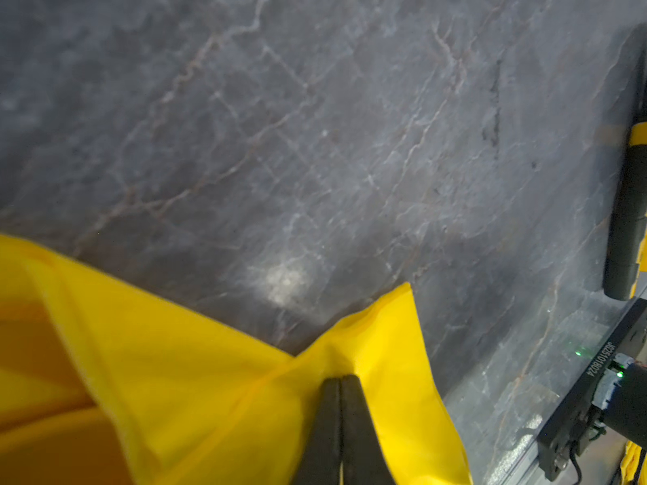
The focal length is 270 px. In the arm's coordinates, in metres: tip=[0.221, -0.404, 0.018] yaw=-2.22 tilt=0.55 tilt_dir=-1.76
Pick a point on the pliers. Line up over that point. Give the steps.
Pliers: pixel (640, 201)
Where the gripper would land: (326, 386)
Error right in the image ≈ 0.224 m
Error up in the image ≈ 0.052 m
Image right, in the arm's axes = (cos(yaw), sin(yaw)) = (cos(-2.22), sin(-2.22)) = (-0.605, -0.797)
Image up, in the arm's axes = (-sin(yaw), cos(yaw)) = (0.797, -0.605)
Move = error right × image right + error up × image up = 0.224 × (-0.605, -0.797) + 0.052 × (0.797, -0.605) = (-0.094, -0.210) m
Goal = tip + move = (0.221, -0.404) + (-0.094, -0.210) = (0.127, -0.614) m
Distance to move = √((-0.094)² + (-0.210)²) = 0.230 m
Lined up already (within 0.02 m)? 0.230 ≥ 0.02, so no
